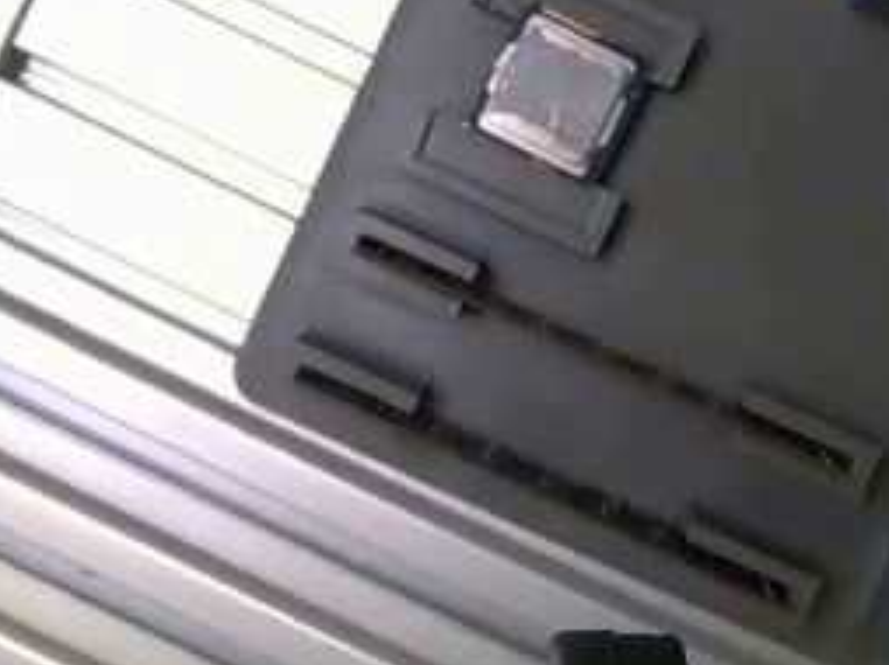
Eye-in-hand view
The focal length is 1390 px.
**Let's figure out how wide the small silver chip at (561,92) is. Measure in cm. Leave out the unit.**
3.5

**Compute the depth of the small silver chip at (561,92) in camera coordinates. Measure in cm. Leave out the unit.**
35.1

